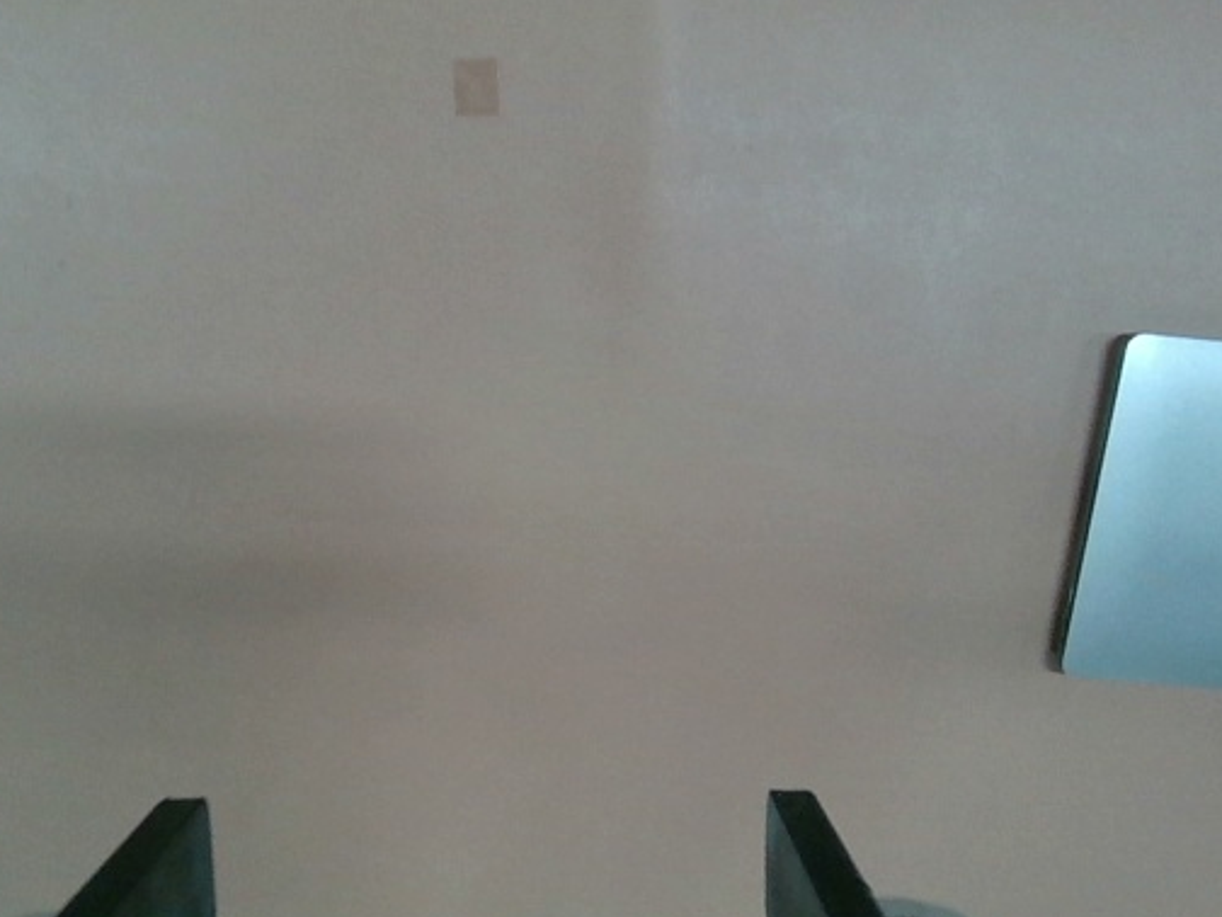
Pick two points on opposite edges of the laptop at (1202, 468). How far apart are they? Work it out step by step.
Actual span ≈ 21.1 cm
Edge pixels: (1186, 682), (1213, 341)
Span in pixels = √((1213 − 1186)² + (682 − 341)²) = 342 px
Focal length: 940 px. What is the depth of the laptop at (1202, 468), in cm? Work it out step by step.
Distance = focal length × actual span / span in pixels = 940 × 21.1 / 342 = 58.0 cm
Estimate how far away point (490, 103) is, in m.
0.514
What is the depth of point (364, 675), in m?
0.574
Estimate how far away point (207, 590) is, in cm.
56.2
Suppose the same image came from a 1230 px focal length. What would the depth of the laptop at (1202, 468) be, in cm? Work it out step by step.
Distance = focal length × actual span / span in pixels = 1230 × 21.1 / 342 = 75.9 cm
